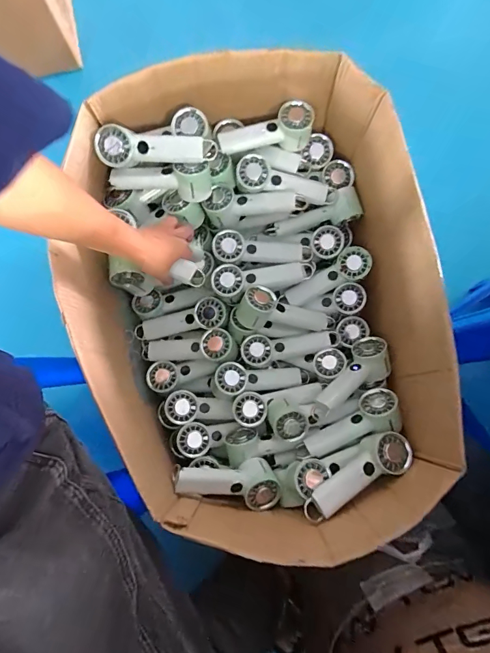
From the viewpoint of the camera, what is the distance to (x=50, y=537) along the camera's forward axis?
0.308 meters

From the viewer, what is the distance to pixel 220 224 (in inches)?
29.09

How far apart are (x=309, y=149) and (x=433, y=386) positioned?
1.636ft

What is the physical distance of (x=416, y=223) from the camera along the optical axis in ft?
1.945

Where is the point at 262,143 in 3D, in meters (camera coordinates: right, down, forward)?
(0.033, -0.347, 0.726)

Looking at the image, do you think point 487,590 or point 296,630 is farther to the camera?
point 296,630

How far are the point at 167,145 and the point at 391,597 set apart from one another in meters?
0.789

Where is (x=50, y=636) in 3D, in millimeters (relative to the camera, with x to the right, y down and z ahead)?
(-153, 244, 302)

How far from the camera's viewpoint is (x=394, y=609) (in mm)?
553

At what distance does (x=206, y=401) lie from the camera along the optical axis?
2.471 ft

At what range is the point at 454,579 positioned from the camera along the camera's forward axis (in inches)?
22.27

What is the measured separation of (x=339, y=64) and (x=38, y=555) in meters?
0.725

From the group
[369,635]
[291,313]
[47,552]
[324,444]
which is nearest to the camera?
[47,552]

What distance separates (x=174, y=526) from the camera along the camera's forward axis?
47.1cm

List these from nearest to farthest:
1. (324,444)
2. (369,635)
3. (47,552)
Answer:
(47,552) < (369,635) < (324,444)

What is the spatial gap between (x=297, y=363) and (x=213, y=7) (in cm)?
211.6

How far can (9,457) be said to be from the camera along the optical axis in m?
0.325

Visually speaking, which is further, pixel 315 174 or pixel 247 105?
pixel 315 174

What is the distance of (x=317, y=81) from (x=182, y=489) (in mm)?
704

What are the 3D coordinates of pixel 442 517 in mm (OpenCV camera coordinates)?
(389, 378, 759)

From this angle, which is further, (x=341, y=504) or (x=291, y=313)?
(x=291, y=313)

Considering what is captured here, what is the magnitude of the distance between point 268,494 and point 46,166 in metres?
0.564

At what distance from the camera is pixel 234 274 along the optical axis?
73.0 cm
